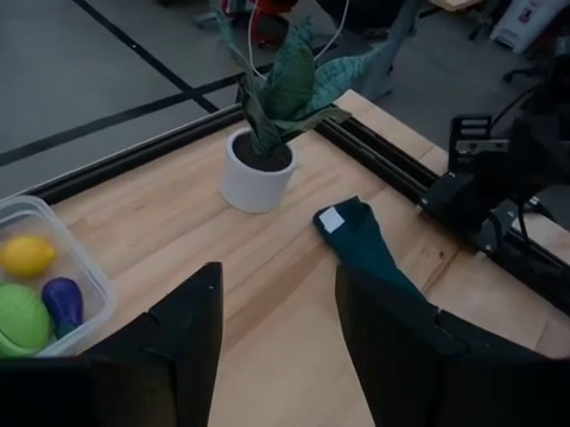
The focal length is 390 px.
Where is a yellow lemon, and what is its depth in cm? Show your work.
Position in the image: (25, 255)
Opposite edges: (9, 239), (42, 272)
Apparent span = sqrt((42 - 9)^2 + (272 - 239)^2) = 47 px
Physical span ≈ 4.7 cm
Depth = focal length * physical span / apparent span = 390 * 4.7 / 47 = 39.0 cm
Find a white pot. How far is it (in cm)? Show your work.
Position in the image: (252, 189)
Opposite edges: (226, 161), (286, 186)
Apparent span = sqrt((286 - 226)^2 + (186 - 161)^2) = 65 px
Physical span ≈ 8.6 cm
Depth = focal length * physical span / apparent span = 390 * 8.6 / 65 = 51.6 cm
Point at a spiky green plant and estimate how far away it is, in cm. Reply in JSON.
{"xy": [286, 101], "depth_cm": 42.7}
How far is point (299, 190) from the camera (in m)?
0.587
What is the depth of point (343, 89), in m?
0.434
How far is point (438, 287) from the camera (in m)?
0.519
